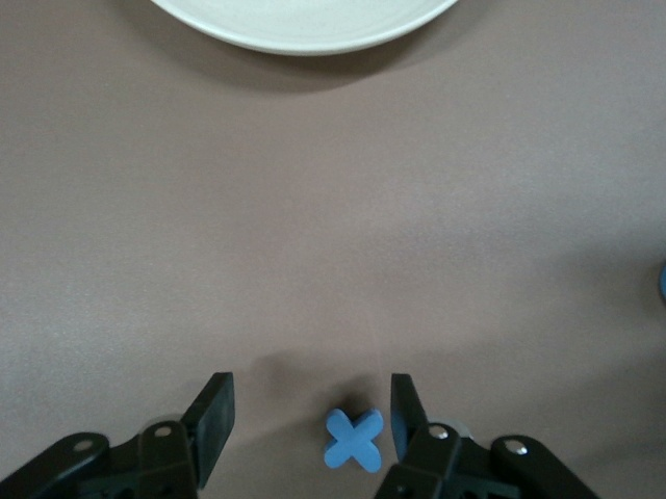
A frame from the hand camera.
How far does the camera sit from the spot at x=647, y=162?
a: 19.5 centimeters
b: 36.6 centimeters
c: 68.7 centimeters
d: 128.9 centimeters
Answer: a
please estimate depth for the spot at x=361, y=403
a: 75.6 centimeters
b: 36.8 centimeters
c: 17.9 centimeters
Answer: c
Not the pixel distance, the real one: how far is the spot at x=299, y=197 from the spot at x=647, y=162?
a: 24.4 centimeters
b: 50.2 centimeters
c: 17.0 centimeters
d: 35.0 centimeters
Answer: c
